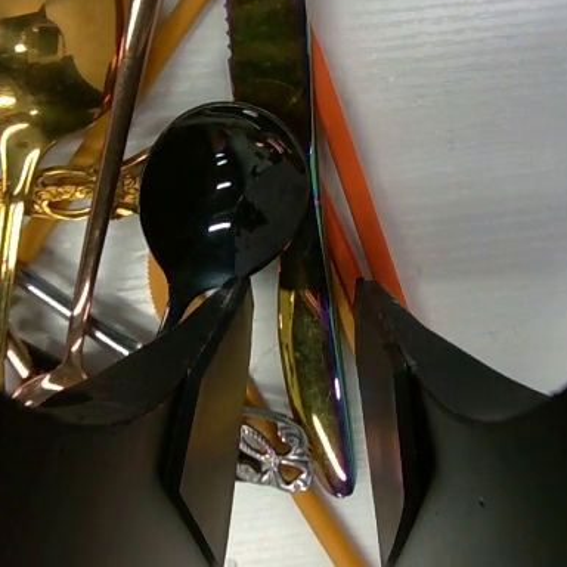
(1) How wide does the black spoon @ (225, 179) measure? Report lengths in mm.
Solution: I'd estimate 40 mm.
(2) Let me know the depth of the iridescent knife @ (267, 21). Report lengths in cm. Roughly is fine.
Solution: I'd estimate 13 cm.
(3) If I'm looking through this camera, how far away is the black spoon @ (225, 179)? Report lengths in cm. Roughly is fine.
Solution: Its depth is about 13 cm.
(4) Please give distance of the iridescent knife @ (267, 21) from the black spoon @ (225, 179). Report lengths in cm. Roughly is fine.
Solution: About 4 cm.
